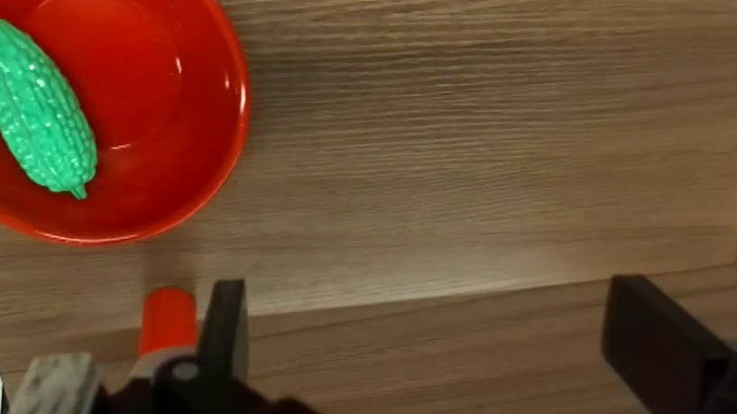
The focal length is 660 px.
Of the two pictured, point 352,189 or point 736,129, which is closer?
point 352,189

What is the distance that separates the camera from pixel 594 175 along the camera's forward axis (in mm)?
447

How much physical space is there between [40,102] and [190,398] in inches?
10.25

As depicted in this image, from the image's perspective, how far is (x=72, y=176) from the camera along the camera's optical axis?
1.091ft

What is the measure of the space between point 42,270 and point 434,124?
0.837ft

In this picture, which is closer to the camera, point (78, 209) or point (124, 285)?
point (78, 209)

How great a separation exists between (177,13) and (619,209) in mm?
312

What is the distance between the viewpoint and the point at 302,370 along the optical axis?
46.7 centimetres

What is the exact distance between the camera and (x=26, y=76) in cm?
31.1

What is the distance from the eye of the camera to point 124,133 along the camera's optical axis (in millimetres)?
365

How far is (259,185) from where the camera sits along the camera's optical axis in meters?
0.398

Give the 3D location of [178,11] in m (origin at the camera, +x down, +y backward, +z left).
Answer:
(-0.097, -0.325, 0.094)

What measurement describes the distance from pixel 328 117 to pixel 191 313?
0.490 feet

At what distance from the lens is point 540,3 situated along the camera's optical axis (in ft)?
1.273

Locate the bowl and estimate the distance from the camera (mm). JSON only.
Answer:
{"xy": [131, 69], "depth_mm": 353}

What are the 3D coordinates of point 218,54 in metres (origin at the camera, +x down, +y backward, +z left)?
(-0.075, -0.324, 0.074)

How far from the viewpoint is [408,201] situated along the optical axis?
42.5 cm
